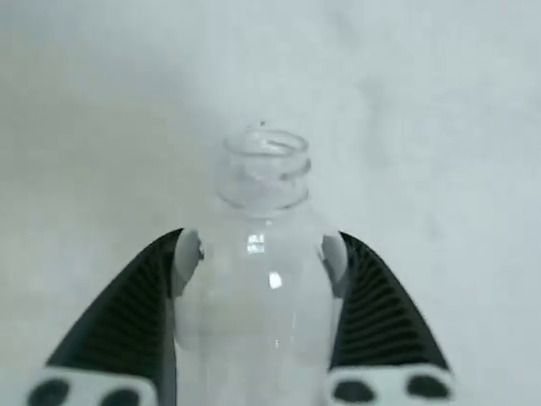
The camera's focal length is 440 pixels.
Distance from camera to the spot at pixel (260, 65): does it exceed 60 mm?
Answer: yes
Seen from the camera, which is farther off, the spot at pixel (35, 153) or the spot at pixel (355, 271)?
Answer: the spot at pixel (35, 153)
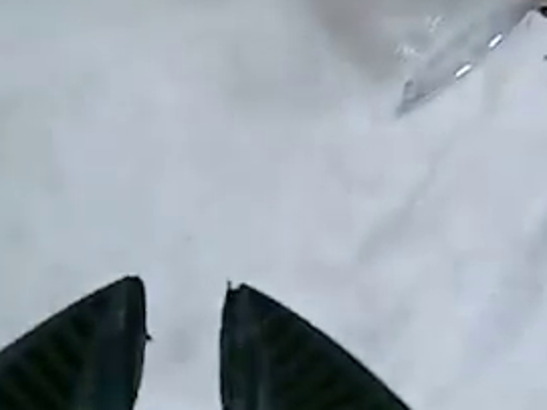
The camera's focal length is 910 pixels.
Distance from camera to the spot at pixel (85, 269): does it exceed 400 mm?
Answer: no
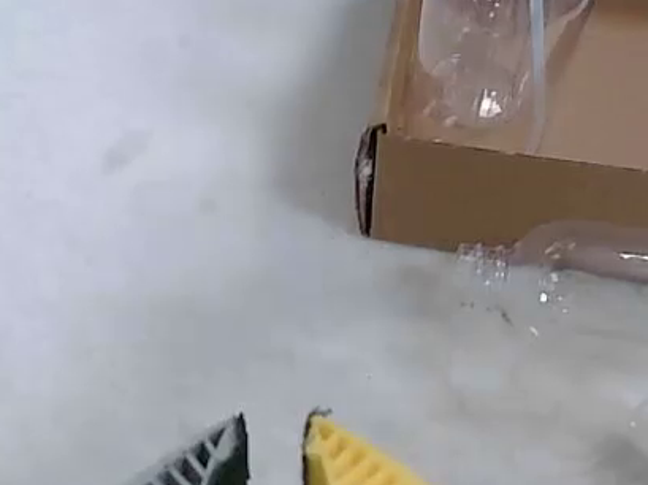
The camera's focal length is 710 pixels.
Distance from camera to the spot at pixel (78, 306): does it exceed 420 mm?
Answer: no
